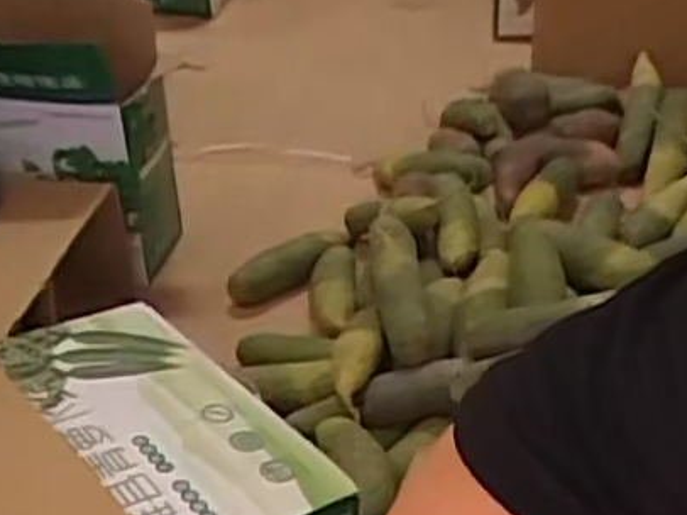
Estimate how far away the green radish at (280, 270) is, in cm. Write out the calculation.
Endpoints: (227, 293), (347, 238)
Real size ≈ 17.0 cm
Size in the image = √((347 - 227)² + (293 - 238)²) = 132 px
Focal length ≈ 1050 px
Depth = focal length × real size / size in the image = 1050 × 17.0 / 132 = 135.2 cm
